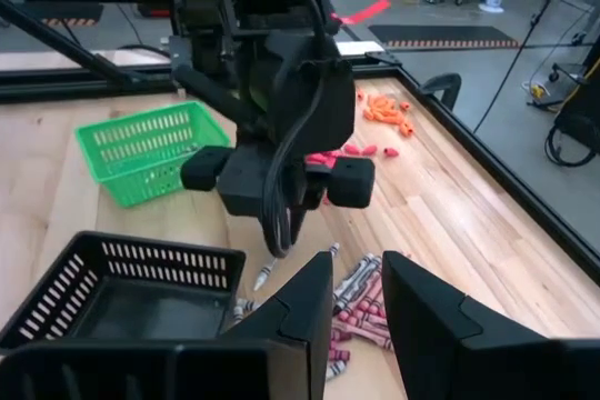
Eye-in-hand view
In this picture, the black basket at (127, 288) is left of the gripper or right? left
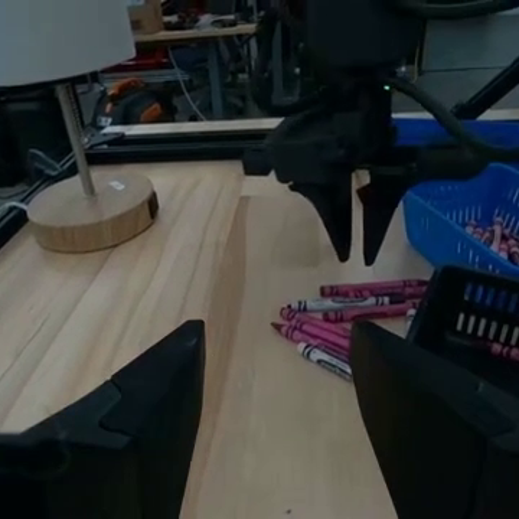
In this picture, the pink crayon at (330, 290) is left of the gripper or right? right
